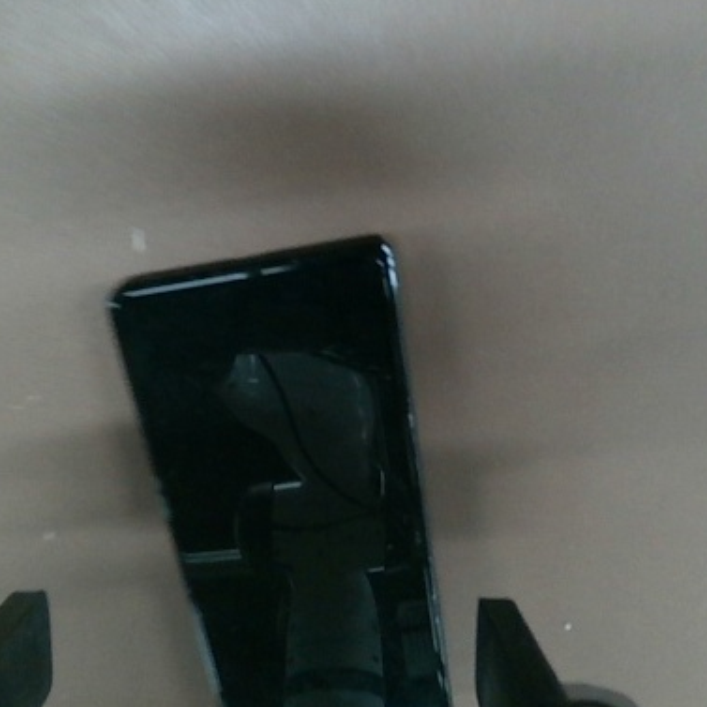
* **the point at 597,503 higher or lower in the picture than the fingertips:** Higher.
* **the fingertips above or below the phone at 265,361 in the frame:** Below.
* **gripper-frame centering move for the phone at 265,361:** Left 2 mm; up 54 mm.
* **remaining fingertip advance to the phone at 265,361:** 30 mm.
